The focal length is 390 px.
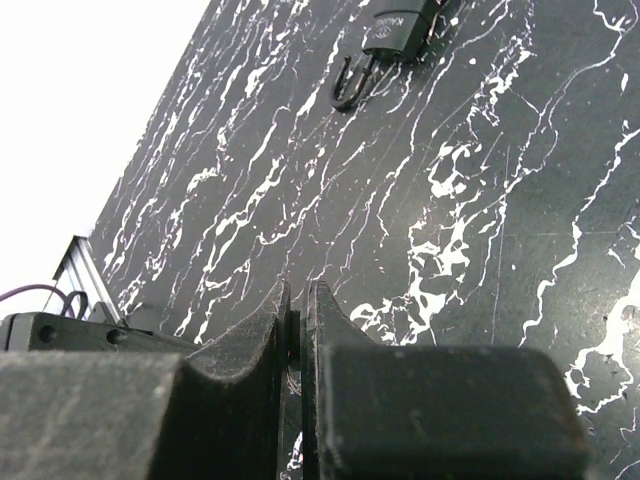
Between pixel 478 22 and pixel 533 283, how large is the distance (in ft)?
0.687

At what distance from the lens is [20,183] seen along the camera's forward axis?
0.624 m

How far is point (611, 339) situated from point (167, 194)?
20.28 inches

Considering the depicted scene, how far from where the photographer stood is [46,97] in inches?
23.52

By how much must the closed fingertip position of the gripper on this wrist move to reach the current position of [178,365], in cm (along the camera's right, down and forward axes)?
(-0.4, -0.6, -11.5)

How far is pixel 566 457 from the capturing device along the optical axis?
1.16 inches

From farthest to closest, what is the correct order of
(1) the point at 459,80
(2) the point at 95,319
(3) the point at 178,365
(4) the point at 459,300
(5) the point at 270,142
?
(2) the point at 95,319, (5) the point at 270,142, (1) the point at 459,80, (4) the point at 459,300, (3) the point at 178,365

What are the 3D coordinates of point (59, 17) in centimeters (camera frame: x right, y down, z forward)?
(-38.1, -33.0, 56.7)

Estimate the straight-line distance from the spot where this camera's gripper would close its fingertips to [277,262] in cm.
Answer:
21.9

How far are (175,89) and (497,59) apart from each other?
20.65 inches

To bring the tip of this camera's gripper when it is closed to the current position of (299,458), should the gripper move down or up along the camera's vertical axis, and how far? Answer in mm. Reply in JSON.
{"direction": "down", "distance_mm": 143}

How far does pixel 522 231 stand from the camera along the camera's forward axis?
0.237 metres

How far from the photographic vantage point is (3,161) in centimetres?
59.9

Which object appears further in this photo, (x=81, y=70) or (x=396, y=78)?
(x=81, y=70)

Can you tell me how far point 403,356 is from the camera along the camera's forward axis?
0.113 ft

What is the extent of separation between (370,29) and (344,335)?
37.1 cm

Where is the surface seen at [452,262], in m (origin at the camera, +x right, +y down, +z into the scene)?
(0.087, 0.012, 0.259)

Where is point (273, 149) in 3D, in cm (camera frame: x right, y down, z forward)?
(-5.0, -10.1, 42.0)

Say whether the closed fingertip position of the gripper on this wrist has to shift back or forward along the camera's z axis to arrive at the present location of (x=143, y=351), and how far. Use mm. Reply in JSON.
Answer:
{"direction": "forward", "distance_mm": 68}

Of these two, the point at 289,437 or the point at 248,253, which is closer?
the point at 289,437

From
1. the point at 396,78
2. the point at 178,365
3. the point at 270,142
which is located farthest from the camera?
the point at 270,142

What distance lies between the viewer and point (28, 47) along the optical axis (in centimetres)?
56.1

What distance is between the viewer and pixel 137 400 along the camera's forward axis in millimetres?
31

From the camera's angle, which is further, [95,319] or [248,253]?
[95,319]

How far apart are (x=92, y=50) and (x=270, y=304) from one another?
67.9 centimetres

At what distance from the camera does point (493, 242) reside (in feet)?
0.810
